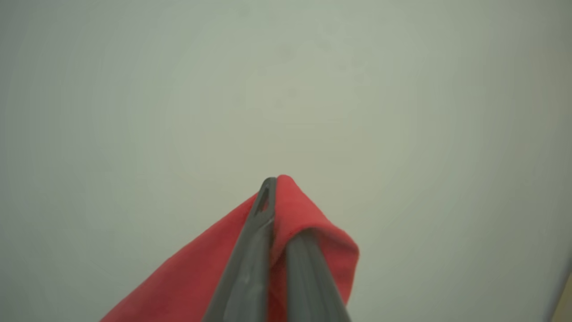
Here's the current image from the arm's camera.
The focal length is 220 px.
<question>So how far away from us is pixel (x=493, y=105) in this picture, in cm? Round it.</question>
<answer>about 52 centimetres</answer>
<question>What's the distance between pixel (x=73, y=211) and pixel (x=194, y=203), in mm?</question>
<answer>about 311 millimetres</answer>
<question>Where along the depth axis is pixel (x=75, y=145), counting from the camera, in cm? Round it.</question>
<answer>about 53 centimetres</answer>
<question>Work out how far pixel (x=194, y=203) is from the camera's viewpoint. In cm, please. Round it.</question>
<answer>about 56 centimetres</answer>
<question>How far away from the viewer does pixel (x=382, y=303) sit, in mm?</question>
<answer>about 626 millimetres</answer>
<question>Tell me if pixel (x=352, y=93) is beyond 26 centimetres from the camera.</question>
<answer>yes</answer>
